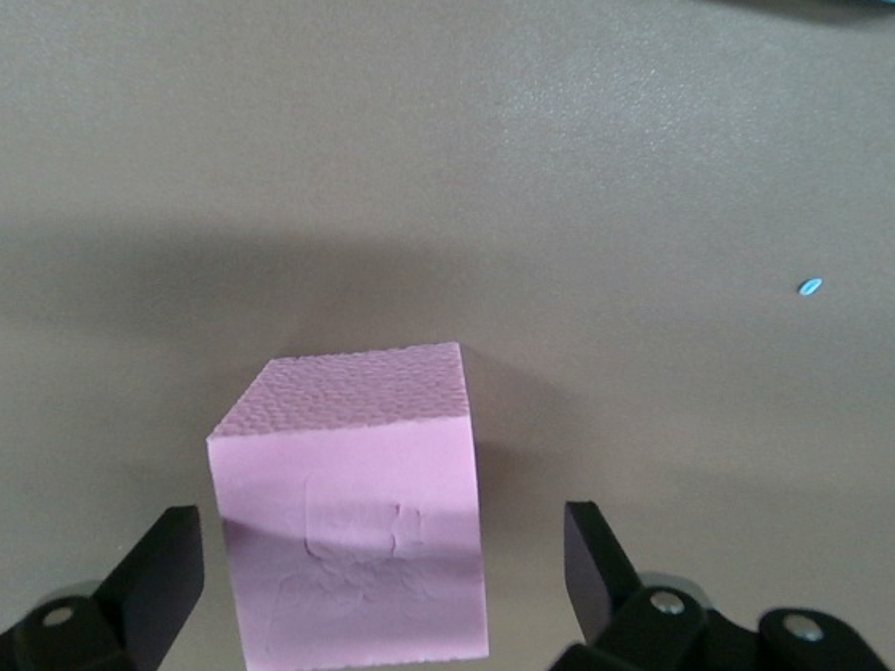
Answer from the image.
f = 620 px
- Does the pink block at (344, 470) lie closer than 7 cm to the tips of the claw? (yes/no)
- Yes.
